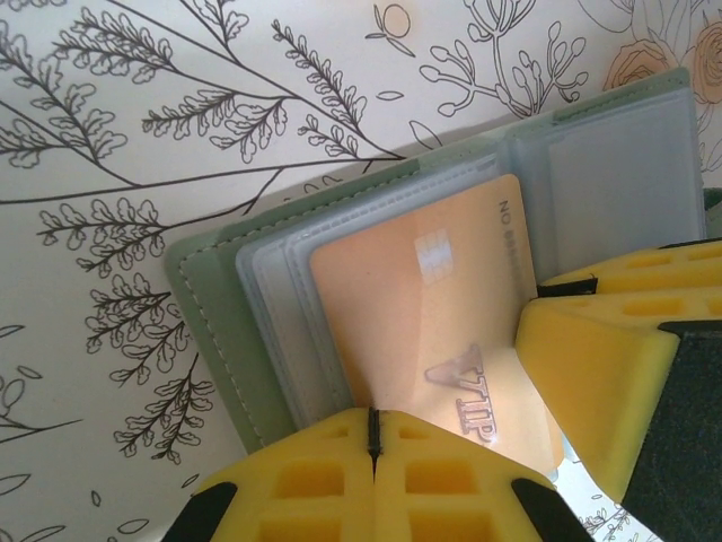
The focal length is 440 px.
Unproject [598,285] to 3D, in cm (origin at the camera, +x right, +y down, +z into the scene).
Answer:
(5.7, 0.3, 10.6)

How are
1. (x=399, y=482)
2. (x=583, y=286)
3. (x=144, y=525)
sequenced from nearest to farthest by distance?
1. (x=399, y=482)
2. (x=144, y=525)
3. (x=583, y=286)

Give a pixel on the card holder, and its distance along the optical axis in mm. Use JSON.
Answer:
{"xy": [216, 328], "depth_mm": 86}

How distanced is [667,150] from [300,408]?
12.2 centimetres

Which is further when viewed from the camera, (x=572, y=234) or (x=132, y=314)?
(x=572, y=234)

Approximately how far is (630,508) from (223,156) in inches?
3.97

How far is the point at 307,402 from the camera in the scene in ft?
0.298

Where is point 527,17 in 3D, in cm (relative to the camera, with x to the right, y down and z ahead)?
(4.2, -6.5, 11.1)

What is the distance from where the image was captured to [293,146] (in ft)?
0.295

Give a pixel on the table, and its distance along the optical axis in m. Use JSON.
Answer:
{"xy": [137, 113], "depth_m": 0.077}

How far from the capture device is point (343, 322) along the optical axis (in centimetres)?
9.0

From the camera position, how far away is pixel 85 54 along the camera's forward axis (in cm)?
7.2

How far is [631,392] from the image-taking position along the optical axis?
0.247 feet

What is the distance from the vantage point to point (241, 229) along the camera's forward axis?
0.284 feet

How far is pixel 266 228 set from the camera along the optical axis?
87 millimetres

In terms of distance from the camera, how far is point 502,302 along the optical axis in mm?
106

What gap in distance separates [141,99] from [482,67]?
0.254 ft

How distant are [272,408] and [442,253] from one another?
0.049 m

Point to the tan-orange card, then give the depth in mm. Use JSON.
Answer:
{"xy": [417, 328], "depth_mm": 97}

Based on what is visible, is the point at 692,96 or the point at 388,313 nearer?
the point at 388,313
